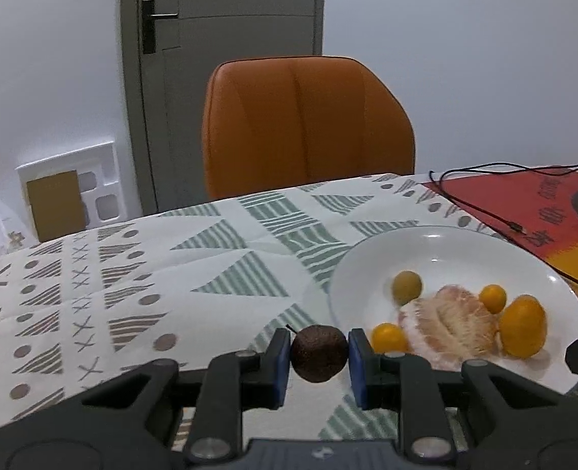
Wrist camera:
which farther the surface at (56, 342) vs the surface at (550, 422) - the surface at (56, 342)
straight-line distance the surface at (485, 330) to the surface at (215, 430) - 0.236 meters
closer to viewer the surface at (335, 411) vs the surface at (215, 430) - the surface at (215, 430)
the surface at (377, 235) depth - 0.320 meters
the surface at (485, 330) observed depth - 0.239 meters
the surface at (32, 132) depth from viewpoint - 1.266 meters
